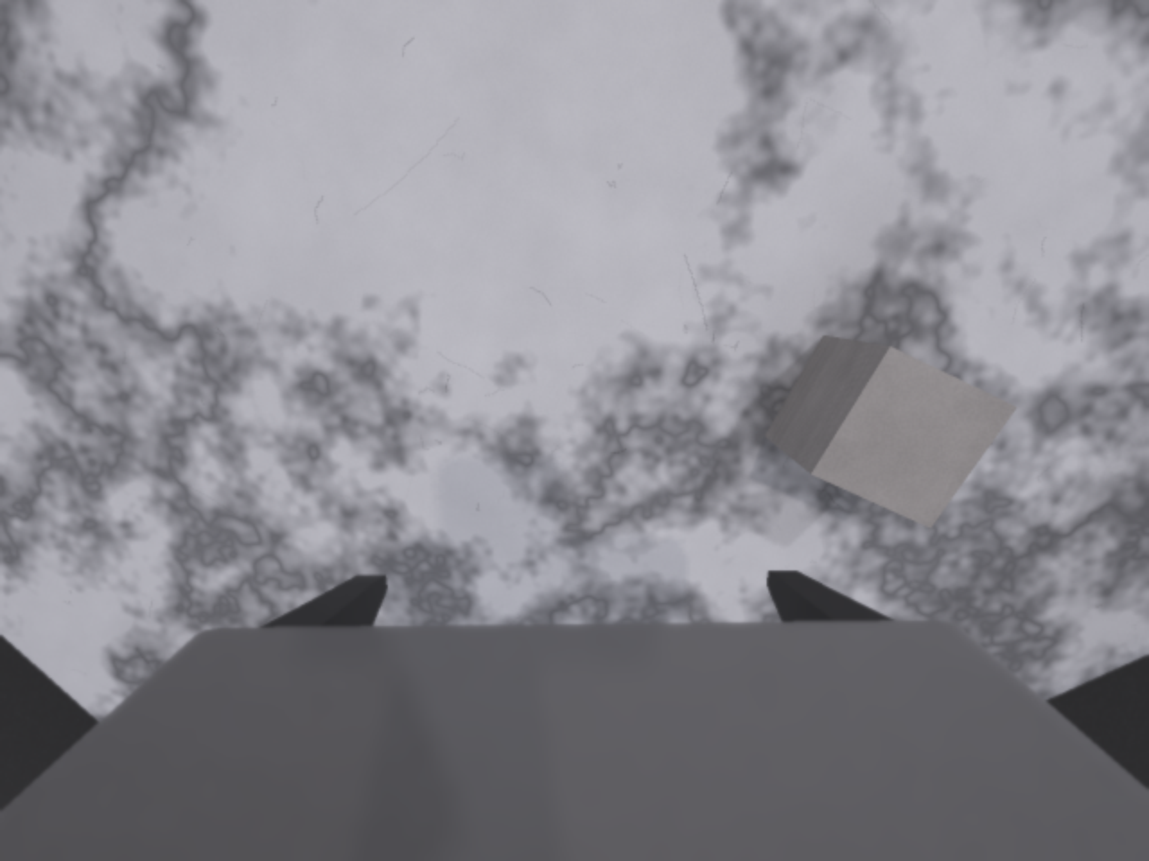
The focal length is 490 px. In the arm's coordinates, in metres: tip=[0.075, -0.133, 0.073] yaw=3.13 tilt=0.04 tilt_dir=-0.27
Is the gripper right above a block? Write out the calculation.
Block: pixel (887, 426)
Spot straight below the gripper: (584, 460)
Offset right in the image ≈ 0.094 m
Offset up in the image ≈ 0.027 m
Image right, in the arm's axes = (cos(yaw), sin(yaw)) = (cos(3.13), sin(3.13)) = (-1.000, 0.012)
Image up, in the arm's axes = (-sin(yaw), cos(yaw)) = (-0.012, -1.000)
Move = offset right · image right + offset up · image up = 0.094 · (-1.000, 0.012) + 0.027 · (-0.012, -1.000) = (-0.094, -0.026) m
Target = tip + move = (0.075, -0.133) + (-0.094, -0.026) = (-0.019, -0.159) m
Distance to move = √((-0.094)² + (-0.026)²) = 0.098 m
Lined up (within 0.02 m)? 0.098 ≥ 0.02, so no
